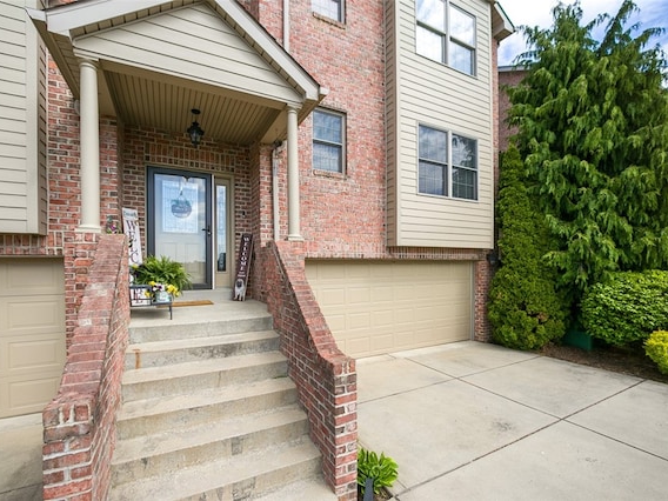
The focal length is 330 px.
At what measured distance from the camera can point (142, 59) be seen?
10.5ft

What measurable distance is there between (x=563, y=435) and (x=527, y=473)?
36.3 inches

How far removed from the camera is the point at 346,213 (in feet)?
18.7

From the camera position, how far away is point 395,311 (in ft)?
20.9

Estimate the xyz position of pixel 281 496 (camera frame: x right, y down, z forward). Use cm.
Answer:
(-37, 178, 241)

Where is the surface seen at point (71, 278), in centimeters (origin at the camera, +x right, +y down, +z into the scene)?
(-293, 31, 378)

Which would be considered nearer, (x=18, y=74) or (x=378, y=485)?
(x=378, y=485)

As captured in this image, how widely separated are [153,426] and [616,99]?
28.9 feet

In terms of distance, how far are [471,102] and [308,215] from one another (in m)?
4.35

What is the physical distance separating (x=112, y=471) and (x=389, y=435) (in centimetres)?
236

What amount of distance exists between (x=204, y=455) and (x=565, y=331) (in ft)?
22.9

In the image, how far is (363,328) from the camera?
6054 mm

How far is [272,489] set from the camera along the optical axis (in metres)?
2.45

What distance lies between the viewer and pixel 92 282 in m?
2.64

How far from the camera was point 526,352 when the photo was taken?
20.9 feet

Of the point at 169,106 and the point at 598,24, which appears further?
the point at 598,24

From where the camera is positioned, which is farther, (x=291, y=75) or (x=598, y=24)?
(x=598, y=24)

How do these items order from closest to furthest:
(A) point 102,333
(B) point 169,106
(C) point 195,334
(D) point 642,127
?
(A) point 102,333 < (C) point 195,334 < (B) point 169,106 < (D) point 642,127

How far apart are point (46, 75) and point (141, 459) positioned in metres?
4.30

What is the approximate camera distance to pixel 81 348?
7.29 ft

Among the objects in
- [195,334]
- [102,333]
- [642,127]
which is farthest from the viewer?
[642,127]

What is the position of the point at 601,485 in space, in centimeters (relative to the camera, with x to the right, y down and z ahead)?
(216, 189, 261)

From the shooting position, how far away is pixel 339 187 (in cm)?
565
